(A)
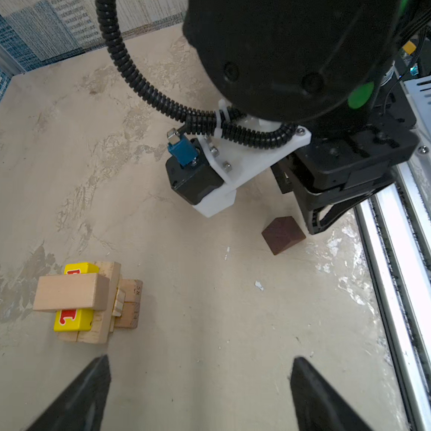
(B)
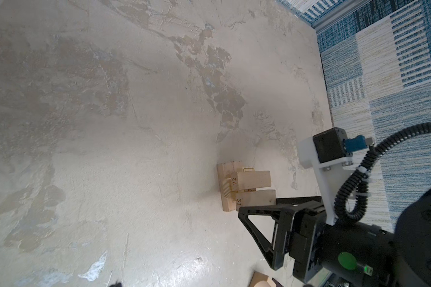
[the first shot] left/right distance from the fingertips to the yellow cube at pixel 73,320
4.6 in to the left
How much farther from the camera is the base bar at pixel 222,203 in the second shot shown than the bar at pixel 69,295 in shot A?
3.5 in
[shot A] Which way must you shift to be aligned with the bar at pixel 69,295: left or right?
Left
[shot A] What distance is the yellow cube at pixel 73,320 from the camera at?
Approx. 9.4 in
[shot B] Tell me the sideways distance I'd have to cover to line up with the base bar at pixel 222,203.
0.8 in to the right
